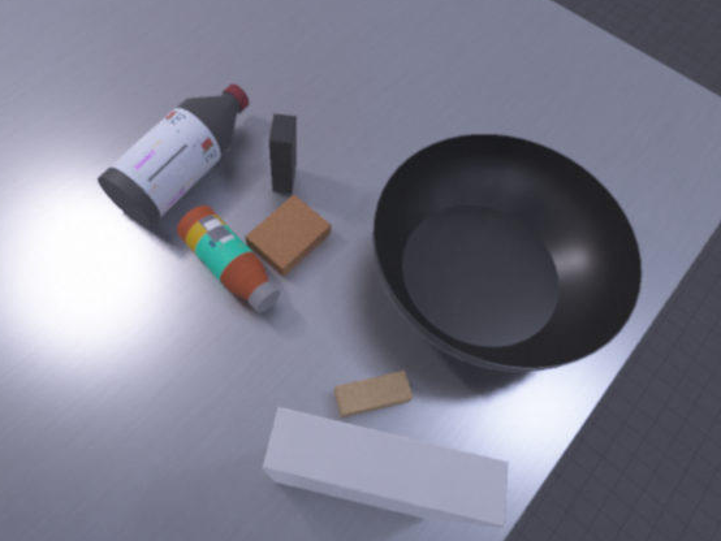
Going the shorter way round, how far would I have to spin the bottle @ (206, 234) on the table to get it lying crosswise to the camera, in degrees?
46°.
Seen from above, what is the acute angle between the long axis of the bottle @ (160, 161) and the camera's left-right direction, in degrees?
57°.
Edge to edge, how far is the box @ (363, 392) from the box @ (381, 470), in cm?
3 centimetres.
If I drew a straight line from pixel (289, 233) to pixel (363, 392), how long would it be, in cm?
18 centimetres.
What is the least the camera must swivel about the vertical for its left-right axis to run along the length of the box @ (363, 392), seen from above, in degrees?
16°.
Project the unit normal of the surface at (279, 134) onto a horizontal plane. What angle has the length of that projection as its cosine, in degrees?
88°.
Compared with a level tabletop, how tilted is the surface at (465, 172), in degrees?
54°.
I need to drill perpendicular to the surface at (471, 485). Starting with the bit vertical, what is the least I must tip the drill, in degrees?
0°.
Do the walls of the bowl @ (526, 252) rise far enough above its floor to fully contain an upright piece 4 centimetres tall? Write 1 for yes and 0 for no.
1
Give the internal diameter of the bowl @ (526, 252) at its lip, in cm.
25 centimetres.
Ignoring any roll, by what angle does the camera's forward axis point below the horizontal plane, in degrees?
62°.
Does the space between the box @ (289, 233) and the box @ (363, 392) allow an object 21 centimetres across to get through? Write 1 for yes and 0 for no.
0
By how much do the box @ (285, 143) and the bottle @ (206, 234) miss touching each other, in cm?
7 centimetres.
